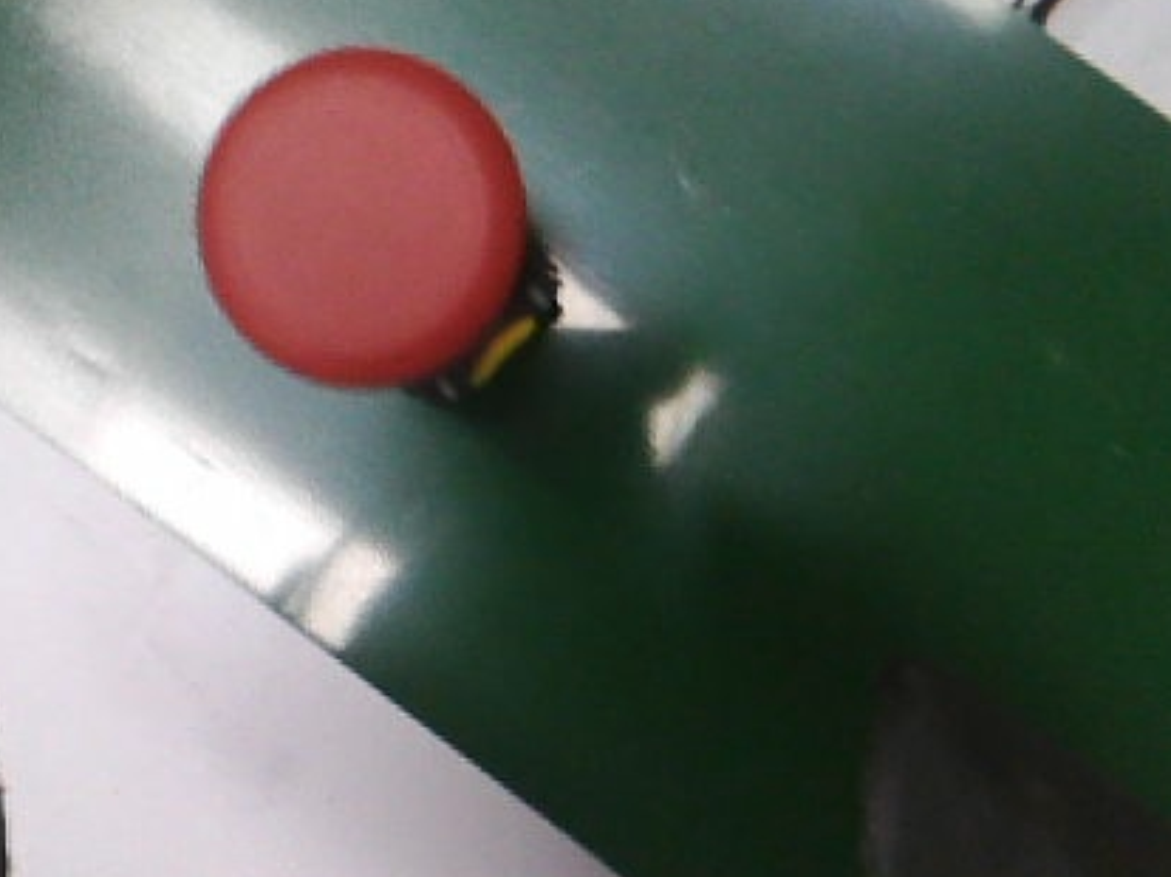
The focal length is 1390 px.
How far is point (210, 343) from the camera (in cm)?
23.4
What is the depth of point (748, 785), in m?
0.225
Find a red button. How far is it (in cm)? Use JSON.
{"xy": [363, 219], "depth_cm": 14.0}
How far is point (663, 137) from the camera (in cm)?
22.5
